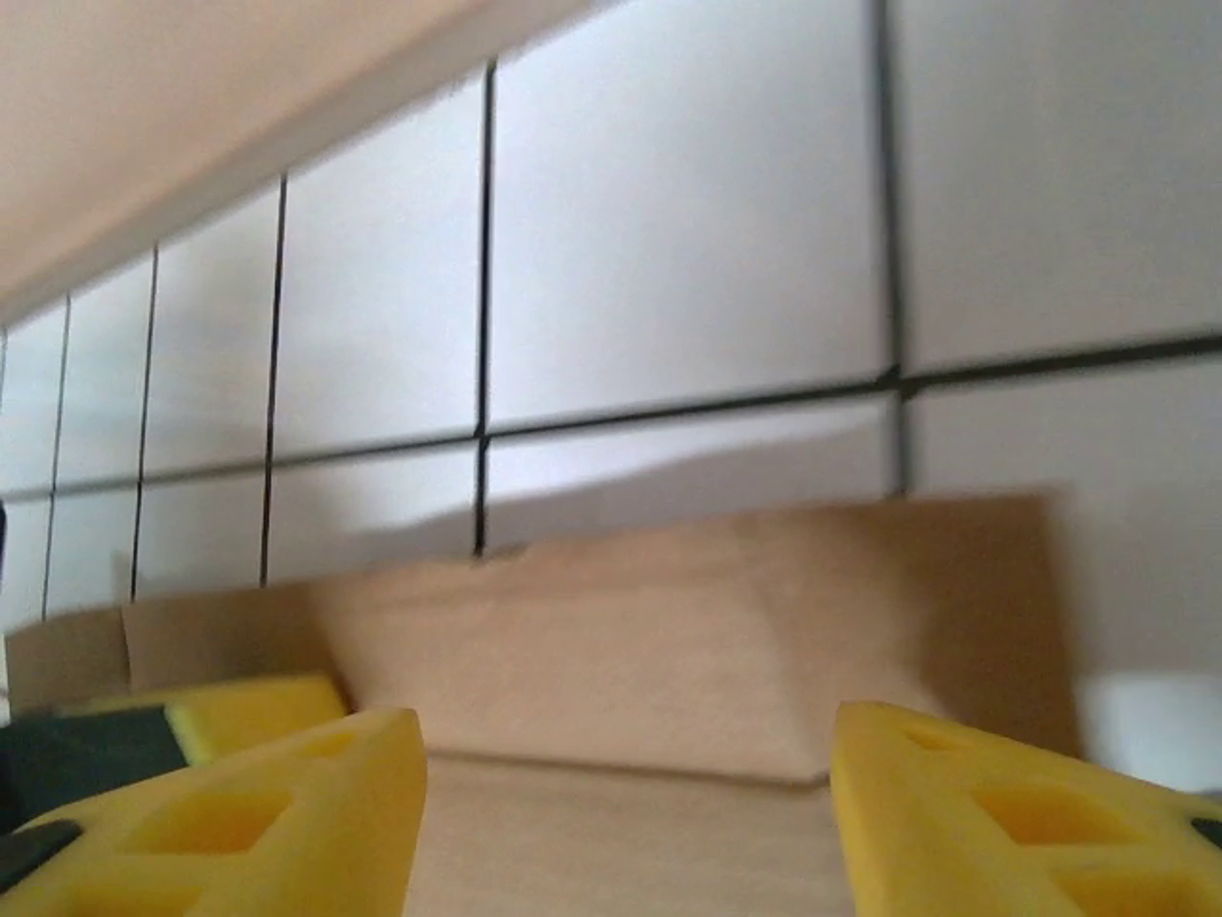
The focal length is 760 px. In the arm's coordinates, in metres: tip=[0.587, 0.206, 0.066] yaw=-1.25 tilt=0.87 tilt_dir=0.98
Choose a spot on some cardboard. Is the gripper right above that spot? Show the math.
Cardboard: pixel (697, 648)
Going straight down, the gripper lands at: (793, 701)
Error right in the image ≈ -0.019 m
Error up in the image ≈ 0.009 m
Image right, in the arm's axes = (cos(yaw), sin(yaw)) = (cos(-1.25), sin(-1.25)) = (0.315, -0.949)
Image up, in the arm's axes = (-sin(yaw), cos(yaw)) = (0.949, 0.315)
Move = error right × image right + error up × image up = -0.019 × (0.315, -0.949) + 0.009 × (0.949, 0.315) = (0.003, 0.021) m
New position = tip + move = (0.587, 0.206) + (0.003, 0.021) = (0.590, 0.227) m
Distance to move = √(0.003² + 0.021²) = 0.021 m
Lined up (within 0.02 m)? 0.021 ≥ 0.02, so no
